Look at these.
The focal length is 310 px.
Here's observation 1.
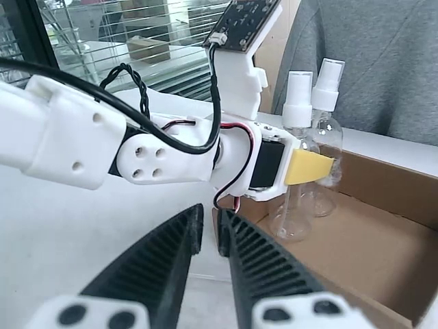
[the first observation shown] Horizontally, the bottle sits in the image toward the right.
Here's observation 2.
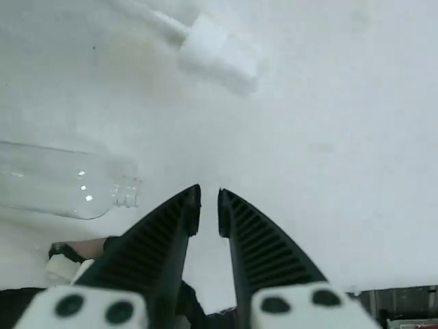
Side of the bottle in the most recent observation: left.
